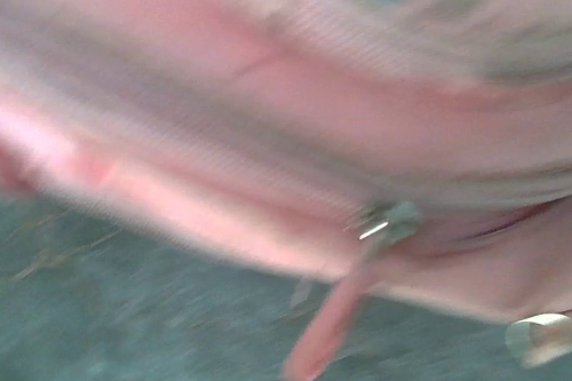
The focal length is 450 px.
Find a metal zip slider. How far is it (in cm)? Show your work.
Location: (382, 224)
Edge pixels: (284, 380), (400, 203)
Size in pixels = √((400 − 284)² + (380 − 203)²) = 212 px
Real size ≈ 8.1 cm
Depth = focal length × real size / size in pixels = 450 × 8.1 / 212 = 17.2 cm
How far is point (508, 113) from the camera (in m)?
0.16
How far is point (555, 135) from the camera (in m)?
0.15
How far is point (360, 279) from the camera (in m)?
0.17
